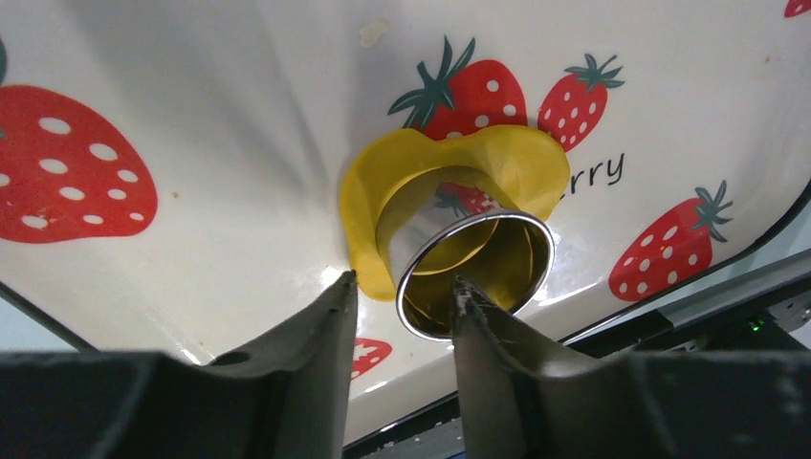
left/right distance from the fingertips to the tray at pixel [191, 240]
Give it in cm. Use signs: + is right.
-7.6
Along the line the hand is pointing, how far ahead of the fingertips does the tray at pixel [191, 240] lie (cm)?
1.0
